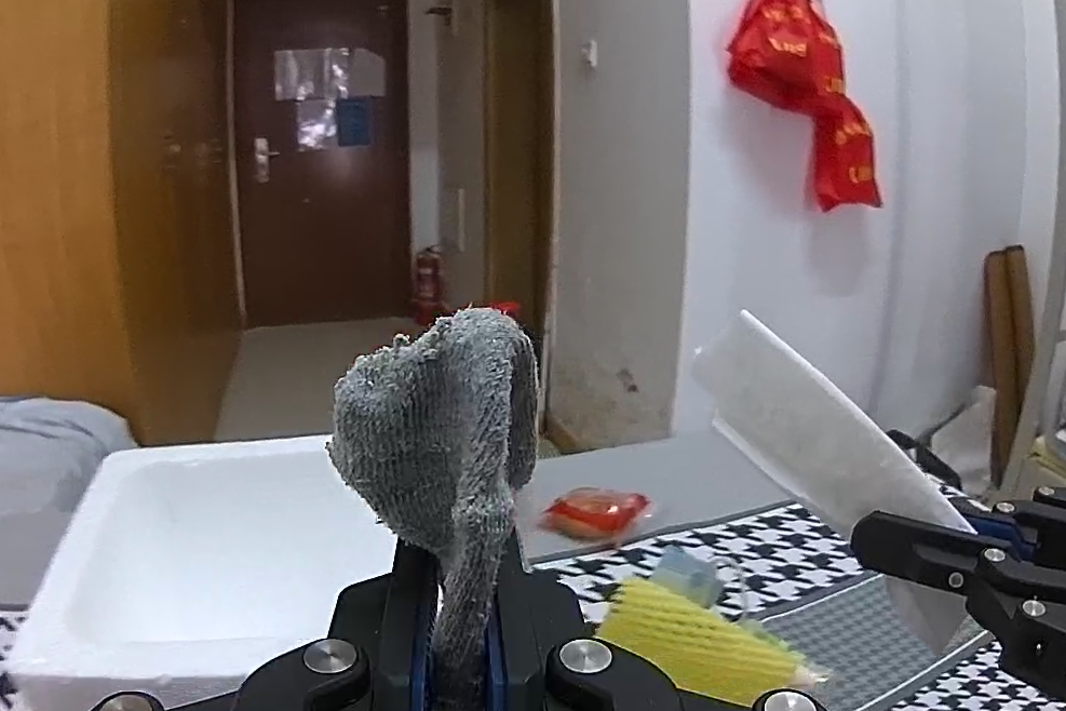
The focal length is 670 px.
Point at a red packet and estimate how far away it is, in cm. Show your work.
Pixel: (595, 515)
Opposite edges: (545, 511), (639, 520)
Span in the image = sqrt((639 - 545)^2 + (520 - 511)^2) = 94 px
True span ≈ 7.9 cm
Depth = focal length * true span / span in the image = 670 * 7.9 / 94 = 56.3 cm
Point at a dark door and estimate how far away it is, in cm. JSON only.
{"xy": [325, 143], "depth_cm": 372.1}
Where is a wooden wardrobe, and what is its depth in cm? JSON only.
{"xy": [39, 35], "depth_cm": 109.9}
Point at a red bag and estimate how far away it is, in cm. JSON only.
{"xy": [806, 67], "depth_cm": 126.4}
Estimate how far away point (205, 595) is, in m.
0.339
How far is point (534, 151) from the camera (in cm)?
283.9
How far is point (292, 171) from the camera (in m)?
3.721
